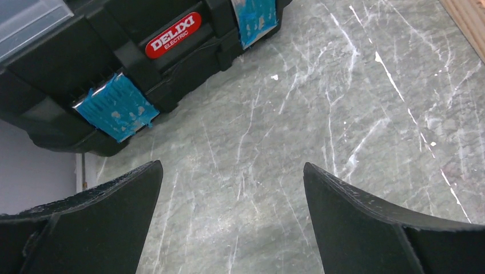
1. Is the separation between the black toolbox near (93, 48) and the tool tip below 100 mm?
no
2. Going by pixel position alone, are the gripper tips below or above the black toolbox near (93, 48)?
below
